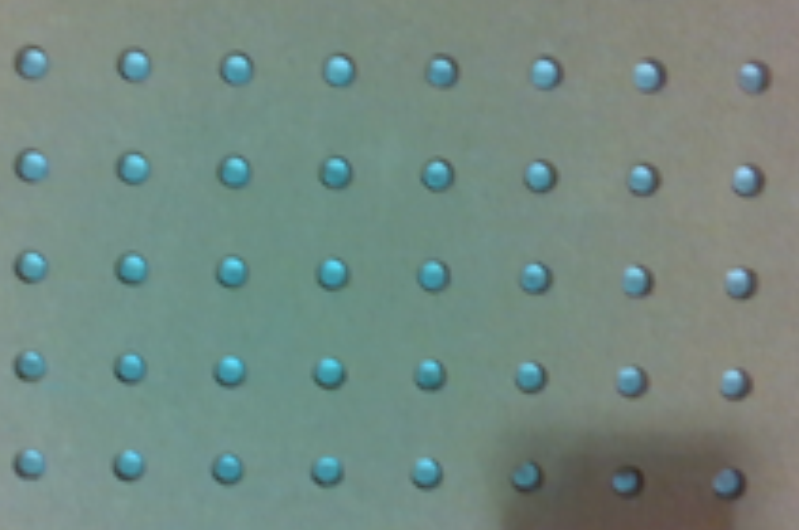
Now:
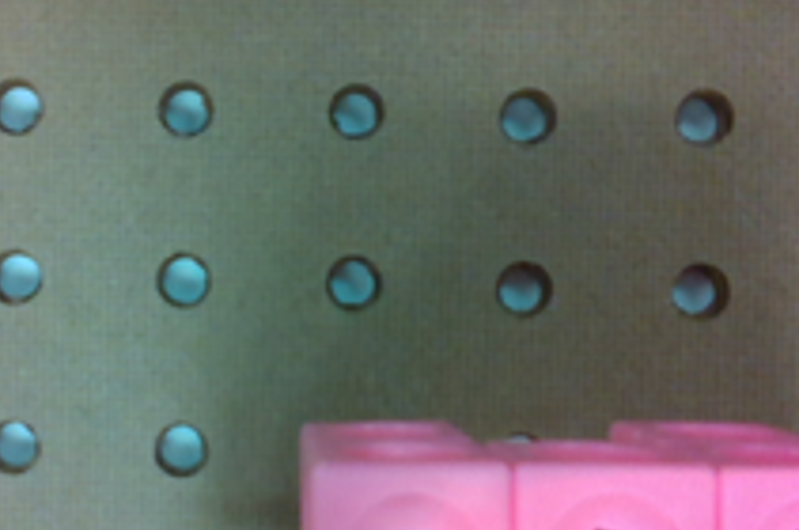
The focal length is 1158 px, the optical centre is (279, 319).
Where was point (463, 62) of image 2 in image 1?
[595, 349]
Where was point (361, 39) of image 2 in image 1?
[534, 335]
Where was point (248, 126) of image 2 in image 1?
[466, 384]
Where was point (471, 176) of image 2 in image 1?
[597, 415]
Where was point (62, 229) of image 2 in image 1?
[355, 442]
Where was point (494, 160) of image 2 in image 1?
[611, 406]
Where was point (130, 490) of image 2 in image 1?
out of view
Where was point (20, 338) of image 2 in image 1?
[330, 505]
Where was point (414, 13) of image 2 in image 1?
[566, 320]
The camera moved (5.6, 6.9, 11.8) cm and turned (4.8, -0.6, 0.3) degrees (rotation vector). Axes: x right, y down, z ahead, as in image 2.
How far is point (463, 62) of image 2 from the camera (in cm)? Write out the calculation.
Match in image 1: (595, 349)
Lens distortion: small
Corrected for the turn = (595, 349) rotated by (-4.8, 0.6, -0.3) degrees = (610, 445)
Parallax in y = 445 − 62 = 383 px
Pixels from centre = 445 − 319 = 126 px
Depth = (focal length × move down − pixels from centre × move ahead) ÷ parallax = (1158 × 6.9 − 126 × 11.8) ÷ 383 = (7990.2 − 1486.8) ÷ 383 = 6503.4 ÷ 383 = 17.0 cm
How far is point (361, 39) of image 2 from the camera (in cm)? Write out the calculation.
Match in image 1: (534, 335)
Lens distortion: small
Corrected for the turn = (534, 335) rotated by (-4.8, 0.6, -0.3) degrees = (548, 431)
Parallax in y = 431 − 39 = 392 px
Pixels from centre = 431 − 319 = 112 px
Depth = (focal length × move down − pixels from centre × move ahead) ÷ parallax = (1158 × 6.9 − 112 × 11.8) ÷ 392 = (7990.2 − 1321.6) ÷ 392 = 6668.6 ÷ 392 = 17.0 cm
